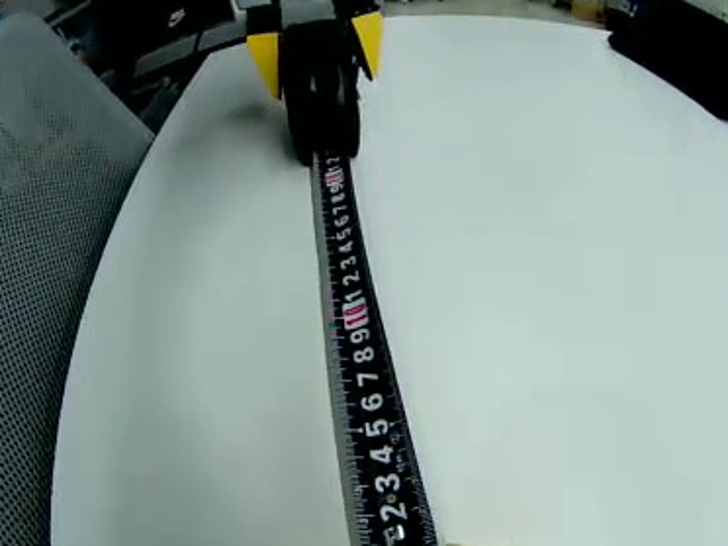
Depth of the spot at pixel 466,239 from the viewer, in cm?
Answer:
20.6 centimetres
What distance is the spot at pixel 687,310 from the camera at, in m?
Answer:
0.167 metres
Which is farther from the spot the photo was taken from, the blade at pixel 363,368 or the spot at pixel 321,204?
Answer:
the spot at pixel 321,204
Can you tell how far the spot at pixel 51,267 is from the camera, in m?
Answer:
0.226 metres
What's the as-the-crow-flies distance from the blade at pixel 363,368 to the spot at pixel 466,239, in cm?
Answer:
9.1 centimetres
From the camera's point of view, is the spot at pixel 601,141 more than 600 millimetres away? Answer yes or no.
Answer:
no
